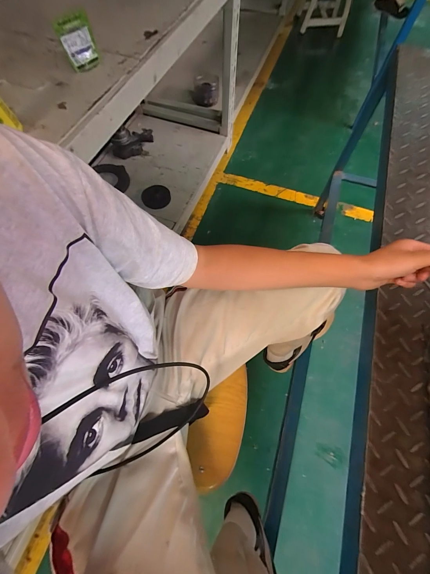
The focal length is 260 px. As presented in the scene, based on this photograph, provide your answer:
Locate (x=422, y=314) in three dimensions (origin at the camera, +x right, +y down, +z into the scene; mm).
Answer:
(344, 46, 425)

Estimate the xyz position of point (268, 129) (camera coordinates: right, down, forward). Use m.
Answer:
(0.341, -0.998, 1.624)

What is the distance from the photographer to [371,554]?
11.93 inches

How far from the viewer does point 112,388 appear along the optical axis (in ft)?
1.048

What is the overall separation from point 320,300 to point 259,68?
1.774m

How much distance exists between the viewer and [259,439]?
3.068 feet

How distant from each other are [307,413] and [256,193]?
1120 mm

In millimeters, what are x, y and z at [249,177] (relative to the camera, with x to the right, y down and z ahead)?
(200, -636, 1495)

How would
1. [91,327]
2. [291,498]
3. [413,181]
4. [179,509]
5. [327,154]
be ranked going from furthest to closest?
[327,154], [291,498], [413,181], [179,509], [91,327]

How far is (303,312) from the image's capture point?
439mm

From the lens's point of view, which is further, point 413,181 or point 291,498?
point 291,498

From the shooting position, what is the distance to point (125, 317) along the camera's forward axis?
0.362m

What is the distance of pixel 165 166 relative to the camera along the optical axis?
1.397 m

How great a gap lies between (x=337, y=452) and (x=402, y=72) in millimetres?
1194

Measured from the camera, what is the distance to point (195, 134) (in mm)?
1487

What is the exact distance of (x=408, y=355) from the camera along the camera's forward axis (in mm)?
399

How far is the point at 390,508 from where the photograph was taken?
0.321 metres

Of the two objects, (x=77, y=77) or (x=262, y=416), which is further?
(x=262, y=416)

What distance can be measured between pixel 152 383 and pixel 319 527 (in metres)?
0.867

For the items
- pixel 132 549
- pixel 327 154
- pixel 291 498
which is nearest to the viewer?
pixel 132 549

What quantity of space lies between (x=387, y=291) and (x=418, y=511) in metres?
0.303

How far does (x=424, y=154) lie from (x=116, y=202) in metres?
0.672
